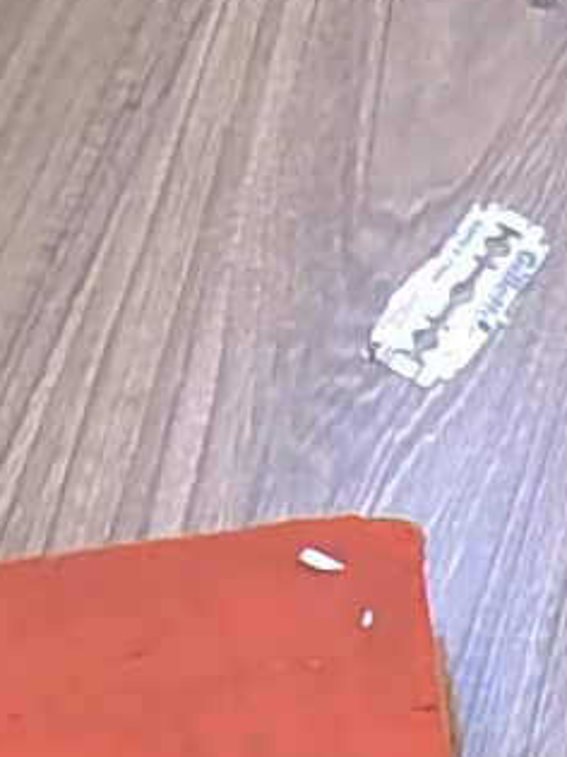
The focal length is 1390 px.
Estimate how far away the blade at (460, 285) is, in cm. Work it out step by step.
Edges: (526, 217), (391, 373)
Real size ≈ 4.1 cm
Size in pixels = √((526 − 391)² + (373 − 217)²) = 206 px
Distance from the camera = focal length × real size / size in pixels = 1390 × 4.1 / 206 = 27.7 cm
